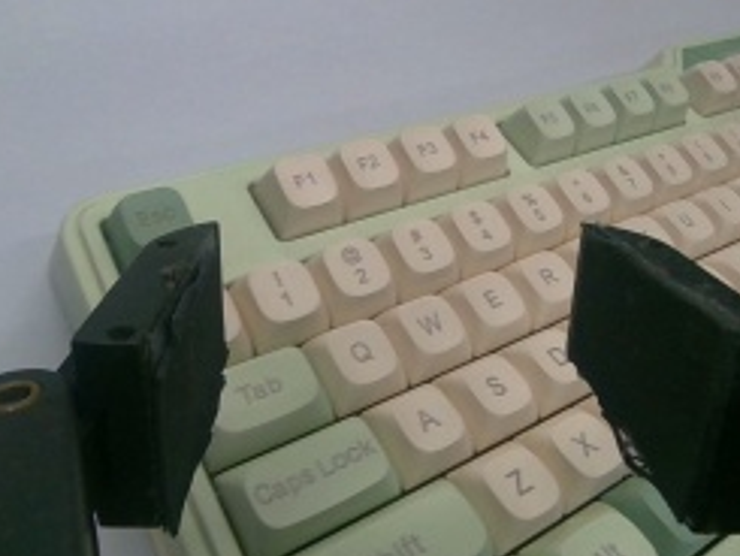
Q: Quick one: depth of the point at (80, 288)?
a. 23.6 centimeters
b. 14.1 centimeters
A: b.
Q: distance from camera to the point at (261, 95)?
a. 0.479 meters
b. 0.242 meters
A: b.
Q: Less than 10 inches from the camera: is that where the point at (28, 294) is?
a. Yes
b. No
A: a.
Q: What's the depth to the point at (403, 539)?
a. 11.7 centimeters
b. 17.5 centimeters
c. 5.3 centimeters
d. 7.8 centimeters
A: a.
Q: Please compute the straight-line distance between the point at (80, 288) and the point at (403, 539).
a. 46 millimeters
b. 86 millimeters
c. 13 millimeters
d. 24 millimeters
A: b.
